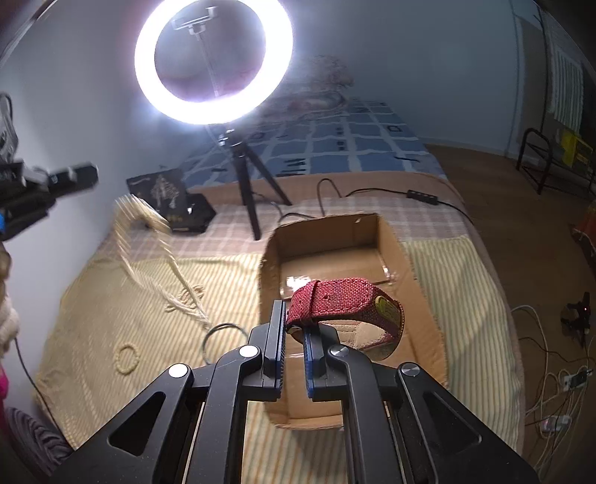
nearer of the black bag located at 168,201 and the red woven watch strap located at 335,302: The red woven watch strap.
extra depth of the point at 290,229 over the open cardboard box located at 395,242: 5.6 cm.
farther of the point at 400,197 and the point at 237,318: The point at 400,197.
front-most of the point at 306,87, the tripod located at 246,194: The tripod located at 246,194.
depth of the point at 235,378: 6.1 cm.
